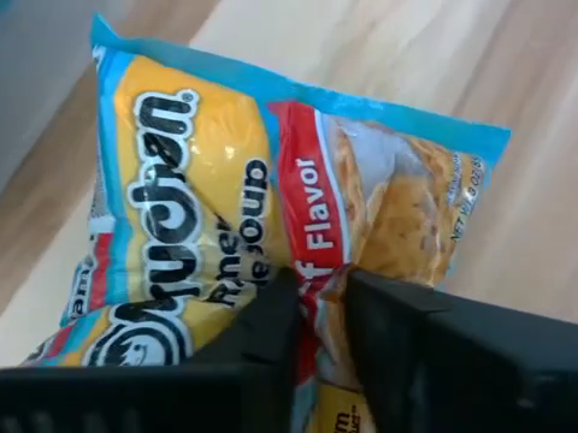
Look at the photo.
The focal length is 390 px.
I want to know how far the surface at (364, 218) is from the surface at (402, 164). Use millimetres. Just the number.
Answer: 17
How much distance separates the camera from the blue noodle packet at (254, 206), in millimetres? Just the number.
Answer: 89
